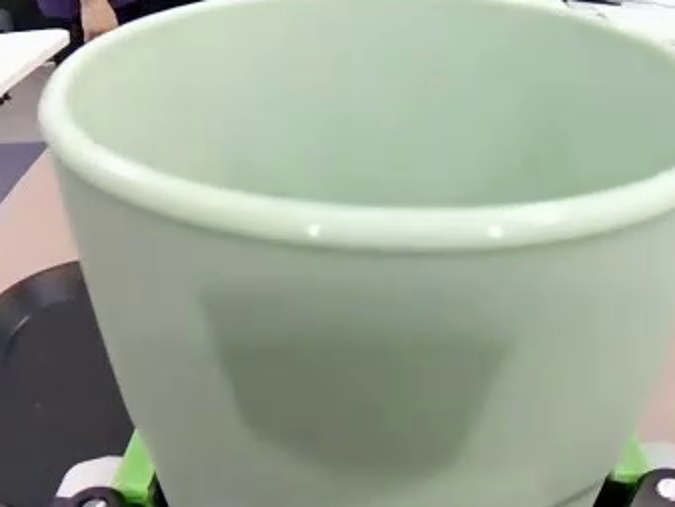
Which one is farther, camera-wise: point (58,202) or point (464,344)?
Point (58,202).

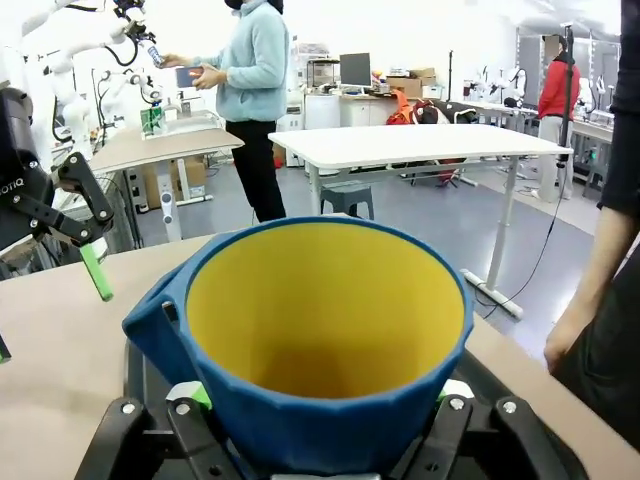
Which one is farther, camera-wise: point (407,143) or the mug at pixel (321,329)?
Point (407,143).

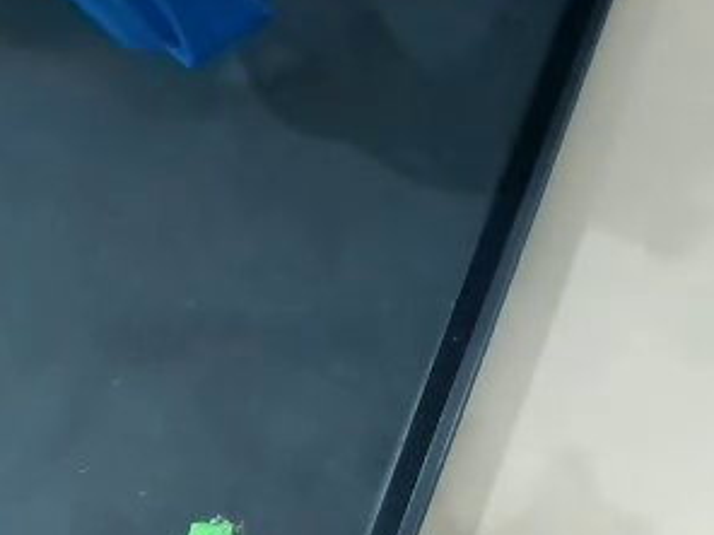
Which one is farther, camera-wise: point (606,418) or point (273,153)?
Point (273,153).

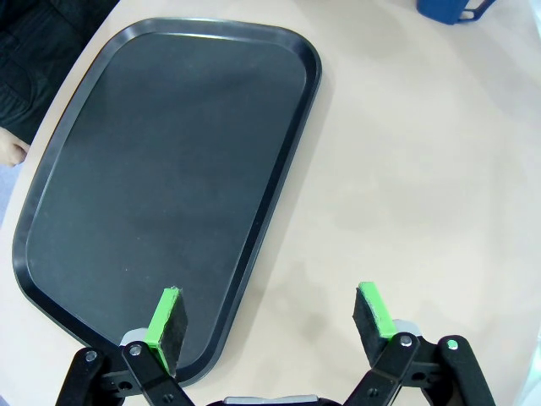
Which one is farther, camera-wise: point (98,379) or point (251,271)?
Point (251,271).

